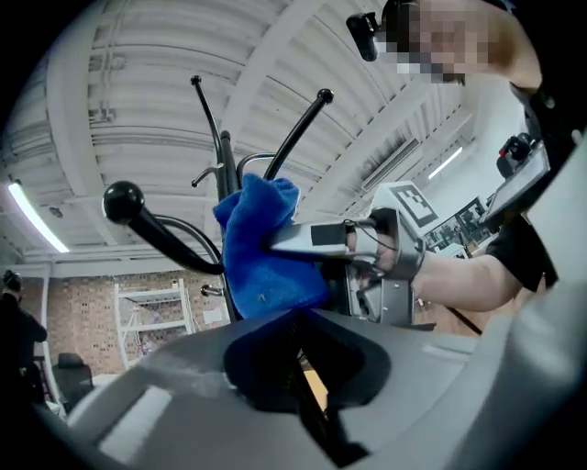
Operator: nearer the camera? the spot at (210, 307) or the spot at (382, 201)
Robot: the spot at (382, 201)
Operator: What's nearer the camera in this picture, the spot at (382, 213) or the spot at (314, 139)?
Robot: the spot at (382, 213)
Operator: Which object lies further away from the lens, the spot at (308, 197) or the spot at (321, 291)?
Robot: the spot at (308, 197)
Operator: Tell me how far into the scene the spot at (393, 127) sits, measured from the camera. Answer in centimeters.
Robot: 136 cm
Operator: What is the distance between the spot at (382, 213) and the spot at (321, 291), measured point to point in centimeters?
Robot: 10 cm
